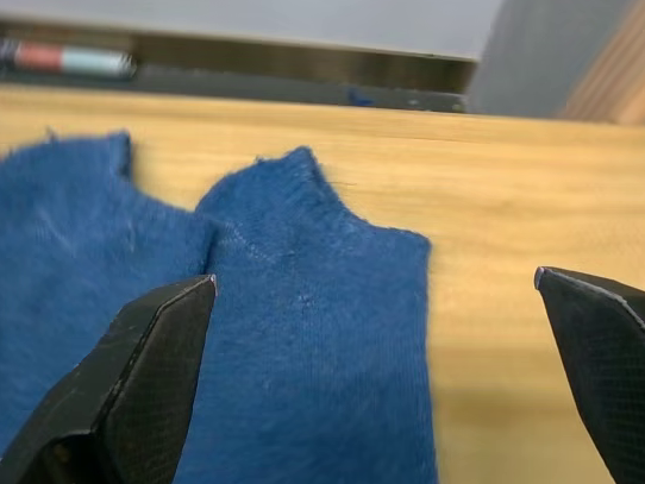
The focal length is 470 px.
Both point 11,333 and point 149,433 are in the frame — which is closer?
point 149,433

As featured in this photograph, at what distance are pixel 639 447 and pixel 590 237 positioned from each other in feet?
0.550

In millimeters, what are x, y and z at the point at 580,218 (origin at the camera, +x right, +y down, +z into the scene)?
(125, -12, 219)

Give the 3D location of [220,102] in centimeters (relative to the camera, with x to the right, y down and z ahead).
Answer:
(-5.1, -7.0, 23.5)

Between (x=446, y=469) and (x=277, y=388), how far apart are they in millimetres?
64

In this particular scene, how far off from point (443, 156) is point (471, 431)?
0.129 metres

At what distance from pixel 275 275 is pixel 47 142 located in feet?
0.422

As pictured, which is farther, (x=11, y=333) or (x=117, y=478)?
(x=11, y=333)

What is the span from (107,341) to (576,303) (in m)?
0.085

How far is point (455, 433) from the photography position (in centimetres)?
16.3

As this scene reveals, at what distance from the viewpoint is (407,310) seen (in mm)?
188

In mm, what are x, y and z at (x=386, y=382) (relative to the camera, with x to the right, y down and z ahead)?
(24, 52, 171)

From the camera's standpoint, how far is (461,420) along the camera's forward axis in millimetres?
165

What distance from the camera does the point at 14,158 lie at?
0.212 m

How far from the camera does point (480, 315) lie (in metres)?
0.188

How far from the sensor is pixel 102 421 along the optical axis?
6.0 cm

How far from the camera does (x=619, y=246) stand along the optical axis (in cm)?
21.2

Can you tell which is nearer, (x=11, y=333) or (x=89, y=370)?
(x=89, y=370)

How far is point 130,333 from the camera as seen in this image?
2.88 inches

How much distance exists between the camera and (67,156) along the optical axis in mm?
214

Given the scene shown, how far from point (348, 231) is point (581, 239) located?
111 mm
